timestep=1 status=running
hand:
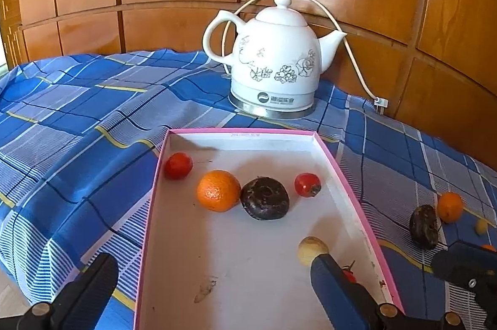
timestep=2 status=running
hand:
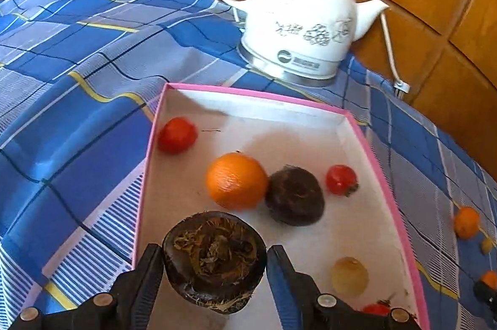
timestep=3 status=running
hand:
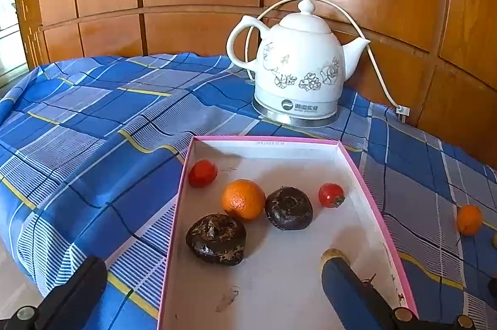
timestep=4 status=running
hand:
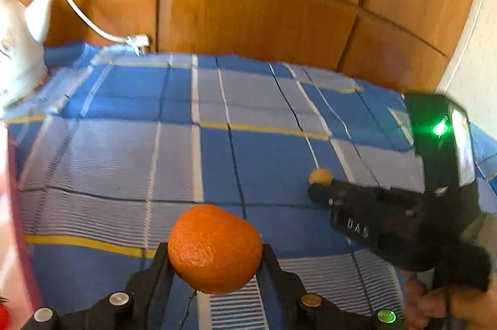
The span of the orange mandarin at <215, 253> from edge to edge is 4.1 cm.
